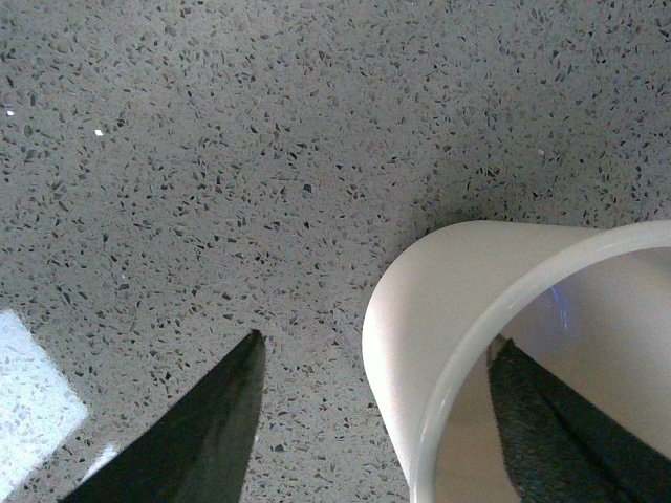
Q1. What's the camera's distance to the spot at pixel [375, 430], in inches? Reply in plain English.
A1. The spot at pixel [375, 430] sits about 6.1 inches away.

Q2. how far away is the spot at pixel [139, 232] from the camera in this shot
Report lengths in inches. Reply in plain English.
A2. Roughly 5.6 inches from the viewpoint.

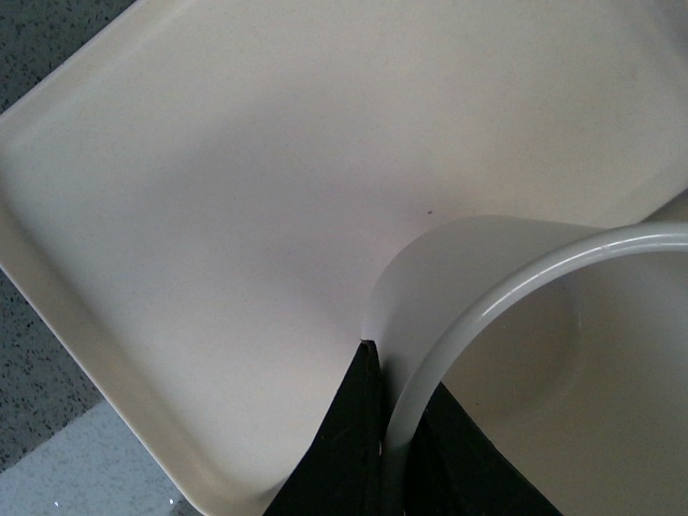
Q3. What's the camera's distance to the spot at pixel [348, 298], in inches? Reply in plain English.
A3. The spot at pixel [348, 298] sits about 7.8 inches away.

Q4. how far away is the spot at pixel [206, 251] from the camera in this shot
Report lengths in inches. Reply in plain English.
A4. Roughly 7.8 inches from the viewpoint.

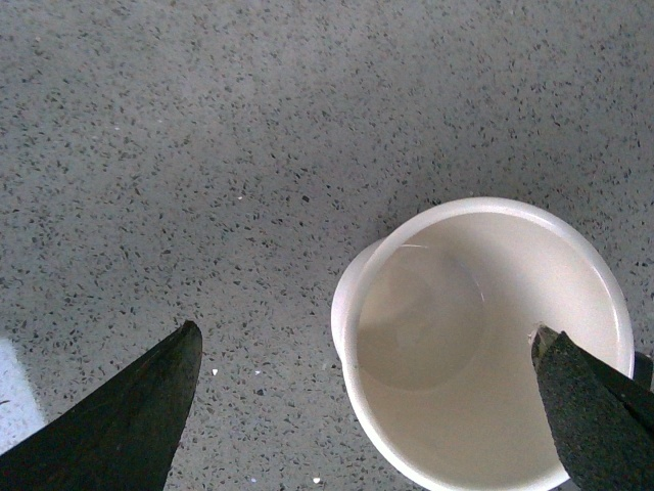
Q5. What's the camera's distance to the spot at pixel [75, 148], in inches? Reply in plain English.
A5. The spot at pixel [75, 148] sits about 8.0 inches away.

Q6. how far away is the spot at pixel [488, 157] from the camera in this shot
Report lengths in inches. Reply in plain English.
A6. Roughly 8.7 inches from the viewpoint.

